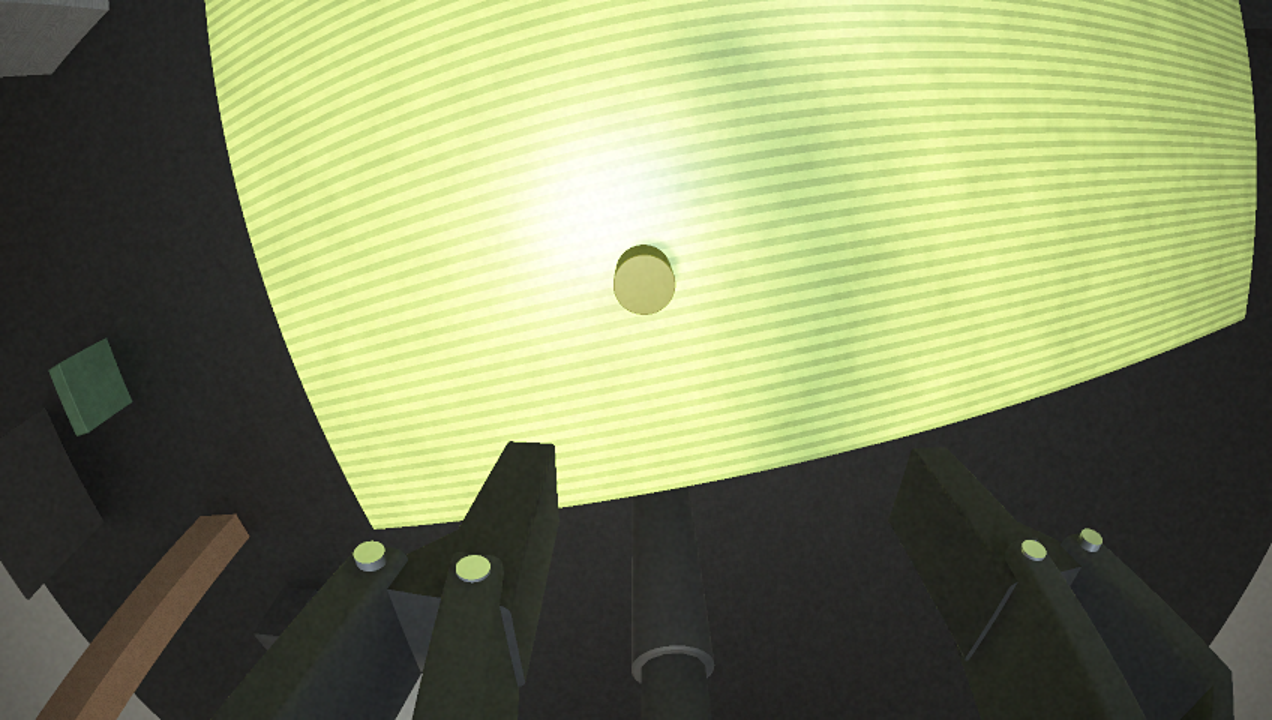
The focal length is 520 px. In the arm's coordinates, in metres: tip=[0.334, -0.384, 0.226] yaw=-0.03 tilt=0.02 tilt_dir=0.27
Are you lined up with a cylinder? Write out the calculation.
Cylinder: at (644, 279)
Spot straight below the gripper: (665, 249)
Error right in the picture ≈ -0.015 m
Error up in the picture ≈ -0.012 m
Picture right, in the arm's axes = (cos(yaw), sin(yaw)) = (cos(-0.03), sin(-0.03)) = (1.000, -0.030)
Picture up, in the arm's axes = (-sin(yaw), cos(yaw)) = (0.030, 1.000)
Move = error right * picture right + error up * picture up = -0.015 * (1.000, -0.030) + (-0.012) * (0.030, 1.000) = (-0.015, -0.012) m
Target = tip + move = (0.334, -0.384) + (-0.015, -0.012) = (0.319, -0.396) m
Distance to move = sqrt((-0.015)^2 + (-0.012)^2) = 0.019 m
Lined up (within 0.02 m)? 0.019 < 0.02, so yes
